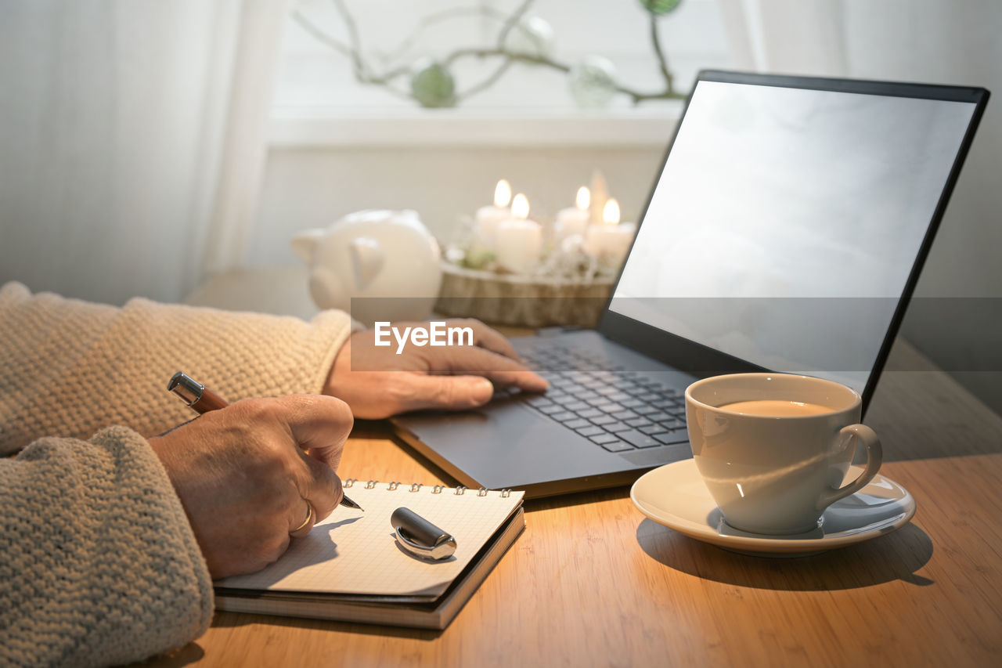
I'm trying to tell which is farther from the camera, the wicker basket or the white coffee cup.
wicker basket

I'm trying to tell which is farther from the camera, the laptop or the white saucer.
laptop

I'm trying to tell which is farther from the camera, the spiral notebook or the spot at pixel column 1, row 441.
spot at pixel column 1, row 441

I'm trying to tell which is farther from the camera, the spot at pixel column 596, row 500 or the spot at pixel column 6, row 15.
spot at pixel column 6, row 15

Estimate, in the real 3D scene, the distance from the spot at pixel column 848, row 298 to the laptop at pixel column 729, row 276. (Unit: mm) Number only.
132

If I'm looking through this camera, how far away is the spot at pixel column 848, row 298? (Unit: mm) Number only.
828

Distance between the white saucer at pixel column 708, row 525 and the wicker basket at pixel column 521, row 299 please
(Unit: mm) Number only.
556

